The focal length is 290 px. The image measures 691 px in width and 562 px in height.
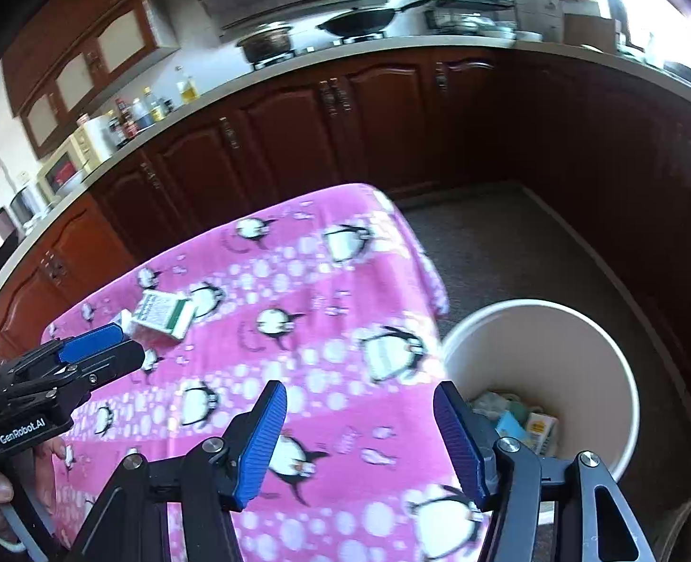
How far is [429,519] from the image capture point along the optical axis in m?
0.131

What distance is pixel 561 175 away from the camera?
89.7 centimetres

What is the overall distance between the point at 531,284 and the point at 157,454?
109.3 cm

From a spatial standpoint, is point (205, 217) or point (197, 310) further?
point (205, 217)

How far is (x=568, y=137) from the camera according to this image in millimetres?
762

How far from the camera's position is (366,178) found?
1.207 meters

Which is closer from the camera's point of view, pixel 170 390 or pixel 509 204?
pixel 170 390

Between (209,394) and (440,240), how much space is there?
42.19 inches

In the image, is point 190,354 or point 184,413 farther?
point 190,354

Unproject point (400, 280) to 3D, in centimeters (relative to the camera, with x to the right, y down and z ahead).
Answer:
(5.2, -0.1, 27.7)

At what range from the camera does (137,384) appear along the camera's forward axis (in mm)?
286

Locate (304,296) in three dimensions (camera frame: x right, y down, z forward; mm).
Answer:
(-42, 16, 302)

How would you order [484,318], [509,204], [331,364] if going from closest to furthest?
[331,364] → [484,318] → [509,204]

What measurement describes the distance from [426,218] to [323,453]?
1220 mm

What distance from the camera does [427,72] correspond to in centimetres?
90.0

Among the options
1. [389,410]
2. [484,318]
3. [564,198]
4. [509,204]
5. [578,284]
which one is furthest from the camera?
[509,204]

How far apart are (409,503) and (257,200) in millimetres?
1243

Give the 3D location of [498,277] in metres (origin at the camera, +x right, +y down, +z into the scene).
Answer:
(0.541, -0.023, 0.944)

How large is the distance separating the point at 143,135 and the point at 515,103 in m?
1.589

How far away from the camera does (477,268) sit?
998mm

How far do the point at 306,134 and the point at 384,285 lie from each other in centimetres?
98.2

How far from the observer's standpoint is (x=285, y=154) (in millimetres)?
1087

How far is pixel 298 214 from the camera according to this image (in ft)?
1.176
